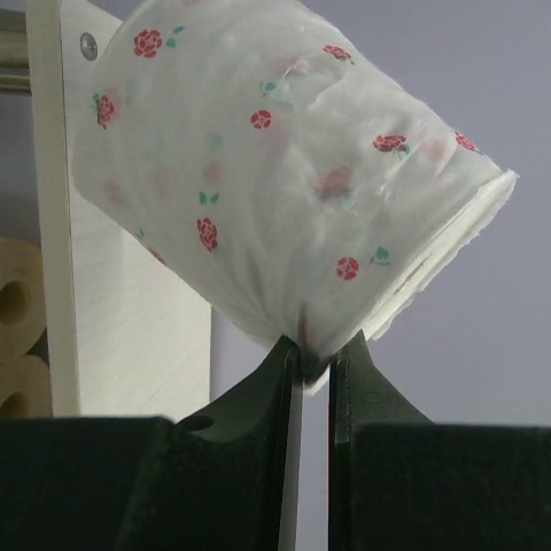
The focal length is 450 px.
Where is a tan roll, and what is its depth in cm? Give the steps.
Pixel: (7, 284)
Endpoints: (8, 239), (8, 361)
Size in pixels = 361 − 239 = 122 px
Real size ≈ 11.2 cm
Depth = focal length × real size / size in pixels = 450 × 11.2 / 122 = 41.3 cm
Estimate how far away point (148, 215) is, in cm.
13.8
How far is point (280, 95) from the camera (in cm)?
12.0
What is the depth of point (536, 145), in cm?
38.1
